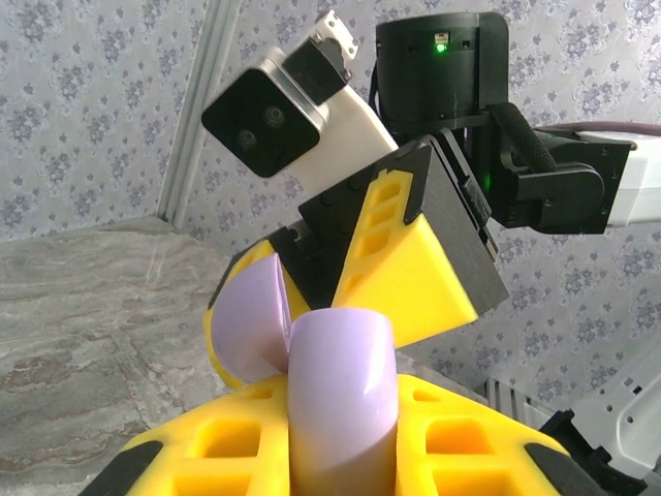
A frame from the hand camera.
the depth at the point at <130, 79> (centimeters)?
around 66.4 centimeters
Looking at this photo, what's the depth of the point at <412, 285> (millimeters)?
around 109 millimeters
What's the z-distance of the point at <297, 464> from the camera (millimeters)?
around 66 millimeters
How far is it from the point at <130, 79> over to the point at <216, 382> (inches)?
around 20.3 inches
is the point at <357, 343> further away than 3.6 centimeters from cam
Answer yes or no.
yes
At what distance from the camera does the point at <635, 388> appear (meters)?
around 0.356 meters
